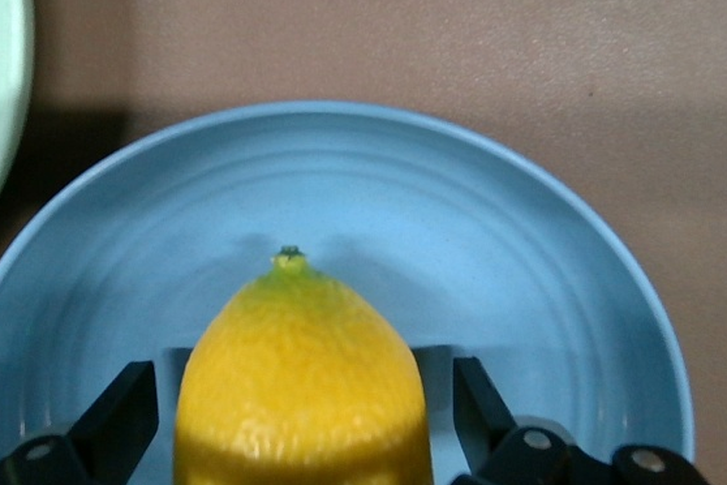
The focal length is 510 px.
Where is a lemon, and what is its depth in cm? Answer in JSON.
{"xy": [302, 398], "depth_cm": 9.8}
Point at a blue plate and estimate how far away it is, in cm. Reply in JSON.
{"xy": [485, 261], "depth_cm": 14.2}
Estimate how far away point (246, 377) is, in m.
0.102
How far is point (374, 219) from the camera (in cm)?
14.2
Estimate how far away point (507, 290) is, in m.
0.143
